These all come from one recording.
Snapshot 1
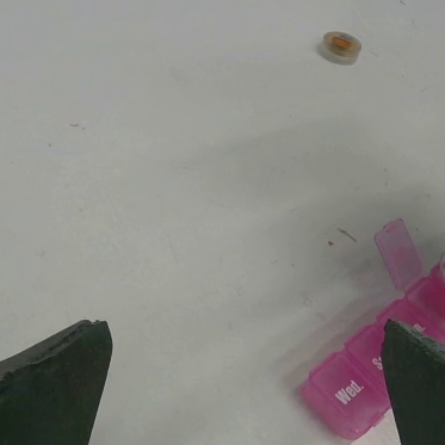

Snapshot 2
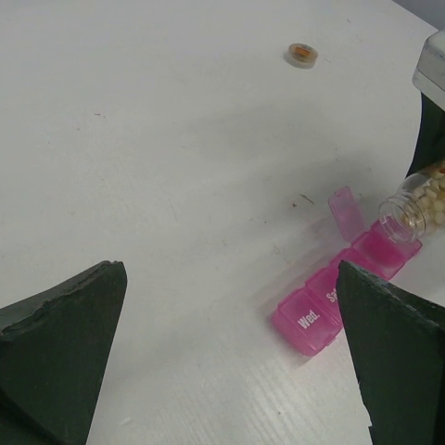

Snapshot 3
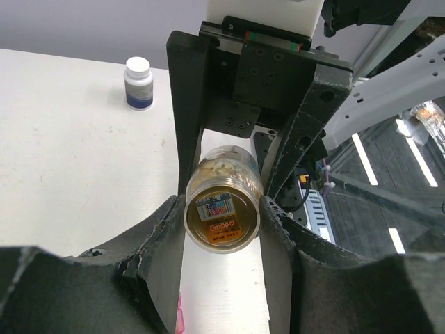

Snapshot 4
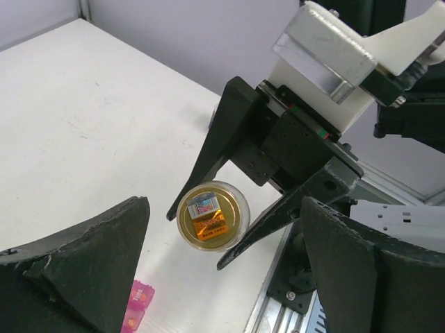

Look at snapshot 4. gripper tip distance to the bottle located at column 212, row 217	0.6 inches
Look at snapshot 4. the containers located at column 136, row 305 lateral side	Left
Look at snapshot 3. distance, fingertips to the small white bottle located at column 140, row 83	15.2 inches
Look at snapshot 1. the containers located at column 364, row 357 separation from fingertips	4.7 inches
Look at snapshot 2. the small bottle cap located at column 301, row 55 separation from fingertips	16.0 inches
